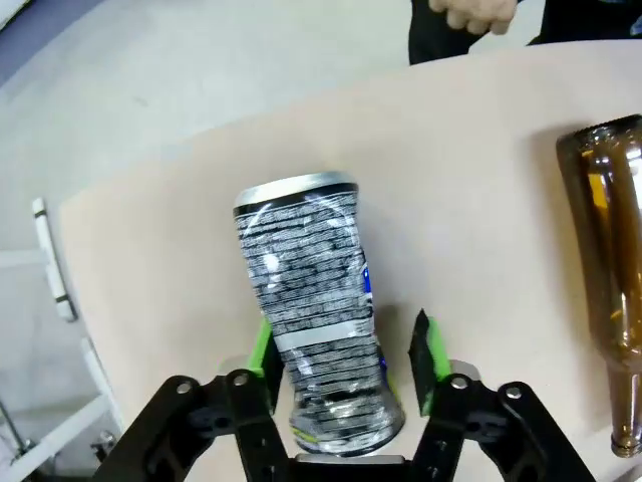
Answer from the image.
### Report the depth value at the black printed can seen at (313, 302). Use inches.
Relative to the camera, the black printed can seen at (313, 302) sits at a depth of 4.9 inches.

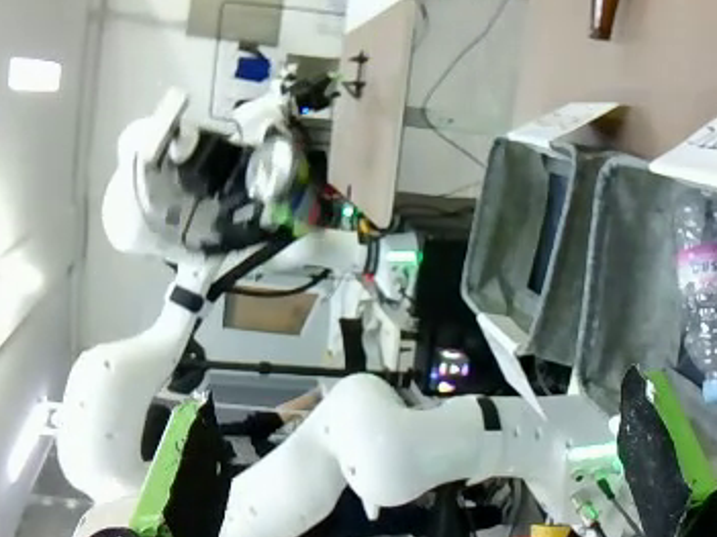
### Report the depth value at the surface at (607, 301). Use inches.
Relative to the camera, the surface at (607, 301) sits at a depth of 24.7 inches.

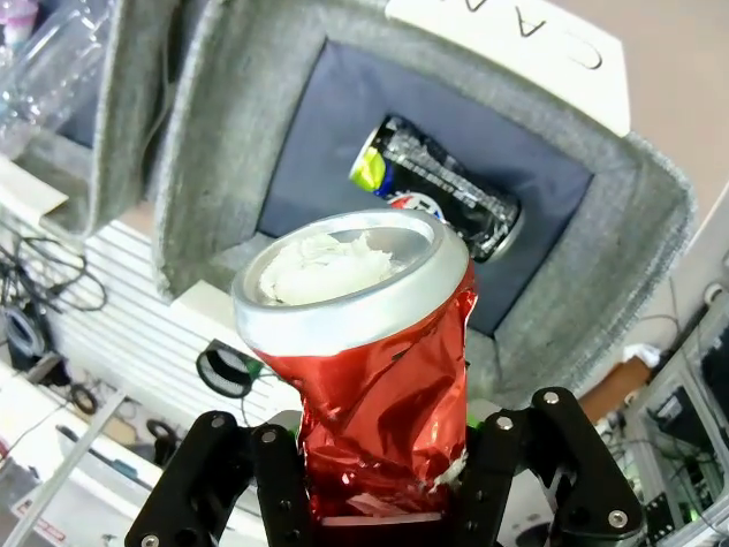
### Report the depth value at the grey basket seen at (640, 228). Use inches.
Relative to the camera, the grey basket seen at (640, 228) sits at a depth of 8.9 inches.

